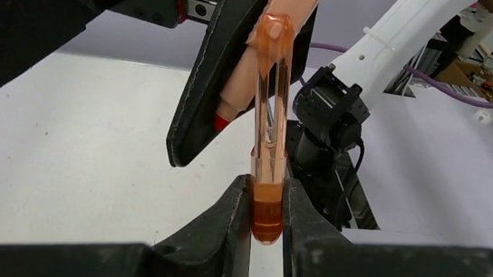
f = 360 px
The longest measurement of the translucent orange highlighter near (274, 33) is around 3.2 inches.
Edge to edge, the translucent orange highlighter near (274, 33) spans 0.4 inches.
